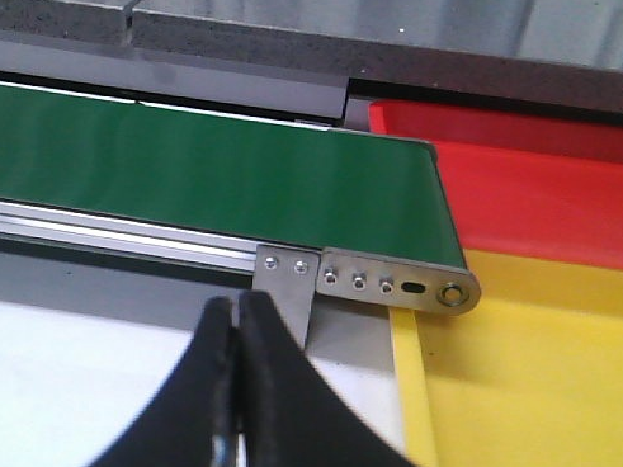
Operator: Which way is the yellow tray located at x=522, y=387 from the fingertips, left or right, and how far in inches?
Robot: right by 6.0
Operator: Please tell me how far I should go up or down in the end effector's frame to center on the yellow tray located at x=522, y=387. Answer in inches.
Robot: down by 6.1
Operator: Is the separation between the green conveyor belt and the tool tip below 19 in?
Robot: yes
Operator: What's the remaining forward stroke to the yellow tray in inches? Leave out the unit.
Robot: 7.1
